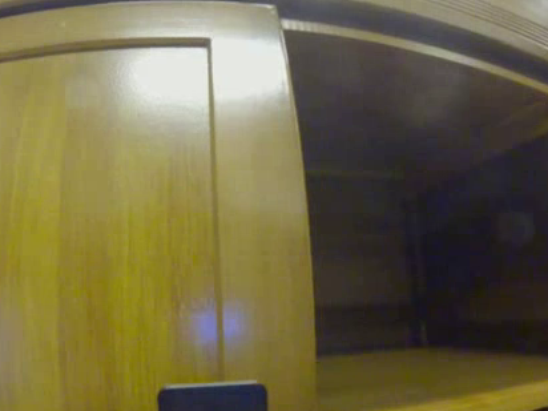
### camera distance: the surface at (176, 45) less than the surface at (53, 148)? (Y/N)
N

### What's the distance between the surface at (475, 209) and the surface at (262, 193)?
approx 14.8 in

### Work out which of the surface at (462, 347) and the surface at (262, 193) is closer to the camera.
The nearer one is the surface at (262, 193).

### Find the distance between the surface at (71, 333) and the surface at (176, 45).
About 6.0 in.

